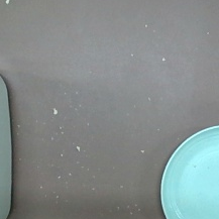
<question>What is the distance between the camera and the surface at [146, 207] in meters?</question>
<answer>Approximately 0.589 meters.</answer>
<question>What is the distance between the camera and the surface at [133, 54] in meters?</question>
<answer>Approximately 0.597 meters.</answer>
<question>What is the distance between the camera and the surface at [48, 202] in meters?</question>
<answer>Approximately 0.597 meters.</answer>
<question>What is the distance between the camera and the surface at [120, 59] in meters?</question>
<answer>Approximately 0.598 meters.</answer>
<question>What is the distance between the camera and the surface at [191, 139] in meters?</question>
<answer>Approximately 0.573 meters.</answer>
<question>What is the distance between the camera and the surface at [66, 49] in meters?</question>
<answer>Approximately 0.602 meters.</answer>
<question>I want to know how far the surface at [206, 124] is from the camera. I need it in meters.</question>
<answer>Roughly 0.589 meters.</answer>
